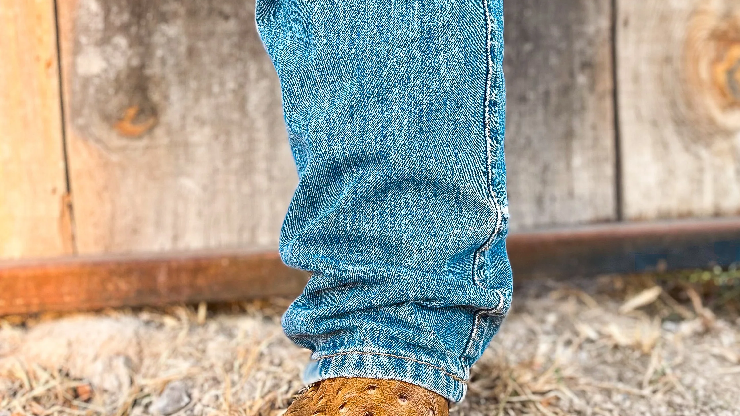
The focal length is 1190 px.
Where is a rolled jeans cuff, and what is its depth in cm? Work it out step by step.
Location: (385, 369)
Endpoints: (310, 360), (466, 381)
Size in pixels = √((466 − 310)² + (381 − 360)²) = 157 px
True size ≈ 9.0 cm
Depth = focal length × true size / size in pixels = 1190 × 9.0 / 157 = 68.2 cm
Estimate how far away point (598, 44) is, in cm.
100.8
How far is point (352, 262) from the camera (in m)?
0.68
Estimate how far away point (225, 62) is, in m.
0.96
